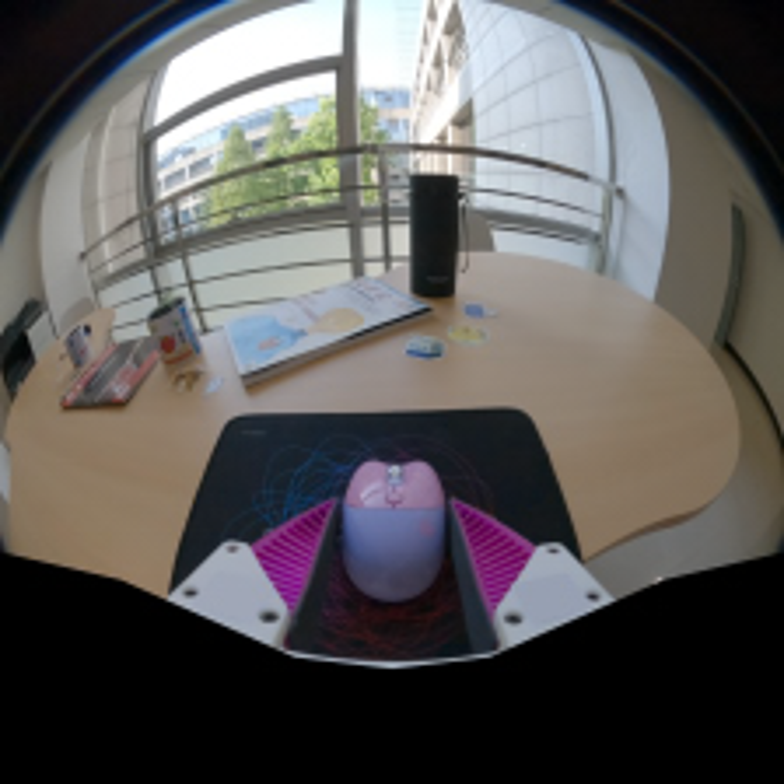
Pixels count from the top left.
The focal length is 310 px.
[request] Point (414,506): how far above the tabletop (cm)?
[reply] 4.8 cm
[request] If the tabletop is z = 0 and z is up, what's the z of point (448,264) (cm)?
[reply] 5.8 cm
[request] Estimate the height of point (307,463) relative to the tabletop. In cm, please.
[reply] 0.0 cm
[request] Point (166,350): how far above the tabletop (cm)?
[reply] 3.0 cm
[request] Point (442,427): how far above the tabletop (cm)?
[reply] 0.0 cm
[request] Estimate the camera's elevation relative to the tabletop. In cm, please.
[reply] 20.2 cm
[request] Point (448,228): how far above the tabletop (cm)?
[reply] 12.1 cm
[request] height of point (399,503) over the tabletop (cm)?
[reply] 4.9 cm
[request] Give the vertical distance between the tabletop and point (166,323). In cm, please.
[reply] 6.9 cm
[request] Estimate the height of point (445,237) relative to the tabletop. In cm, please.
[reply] 10.5 cm
